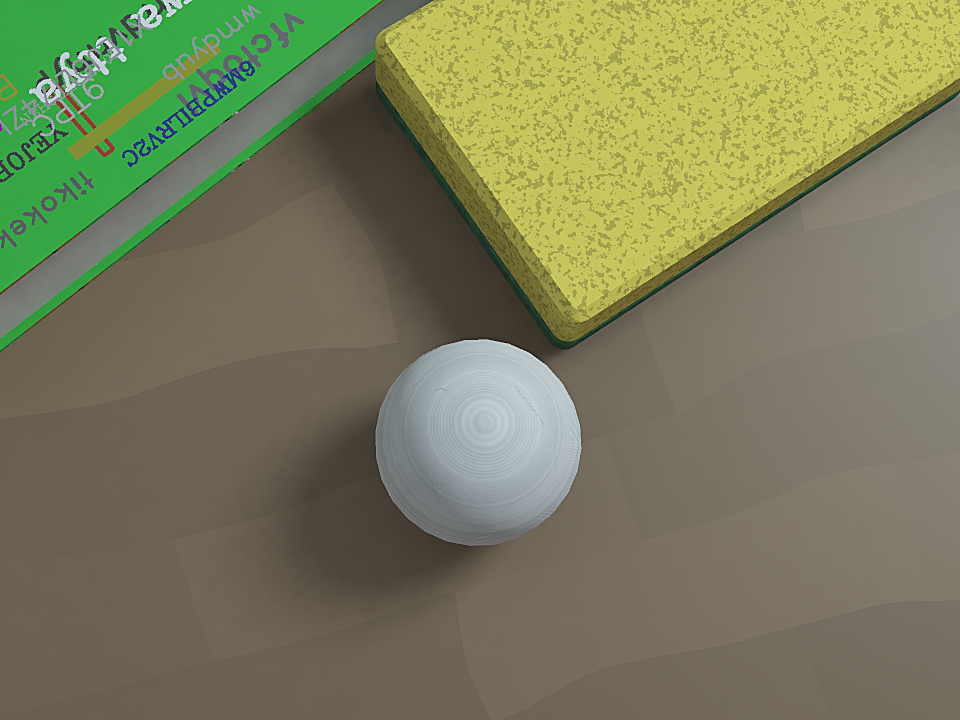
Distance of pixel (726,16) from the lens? 293 mm.
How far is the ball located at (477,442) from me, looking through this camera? 254 mm.
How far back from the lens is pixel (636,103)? 287 mm.
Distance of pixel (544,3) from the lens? 291 mm.
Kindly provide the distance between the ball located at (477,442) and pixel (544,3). 96 mm.
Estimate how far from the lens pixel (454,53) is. 287 mm.
